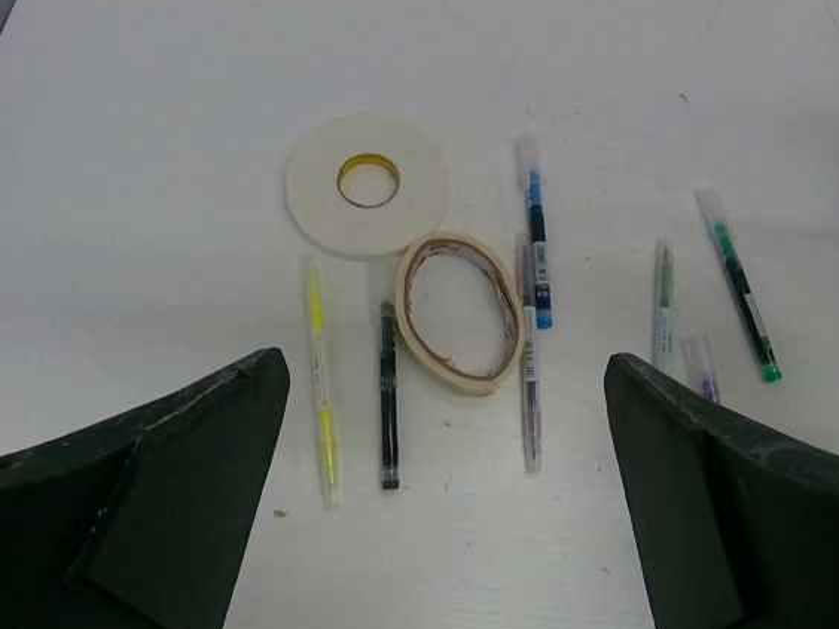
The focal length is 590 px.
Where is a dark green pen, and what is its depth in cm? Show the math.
Pixel: (740, 286)
Opposite edges: (704, 189), (773, 381)
Size in the image = √((773 - 704)² + (381 - 189)²) = 204 px
Real size ≈ 14.3 cm
Depth = focal length × real size / size in the image = 590 × 14.3 / 204 = 41.4 cm
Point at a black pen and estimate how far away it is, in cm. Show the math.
Pixel: (387, 397)
Opposite edges: (387, 302), (390, 489)
Size in the image = √((390 - 387)² + (489 - 302)²) = 187 px
Real size ≈ 11.2 cm
Depth = focal length × real size / size in the image = 590 × 11.2 / 187 = 35.3 cm
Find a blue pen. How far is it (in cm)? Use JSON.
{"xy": [537, 253], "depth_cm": 38.7}
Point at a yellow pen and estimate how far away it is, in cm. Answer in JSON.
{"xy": [319, 382], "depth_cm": 34.5}
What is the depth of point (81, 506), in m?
0.07
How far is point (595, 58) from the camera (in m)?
0.46
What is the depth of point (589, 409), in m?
0.36
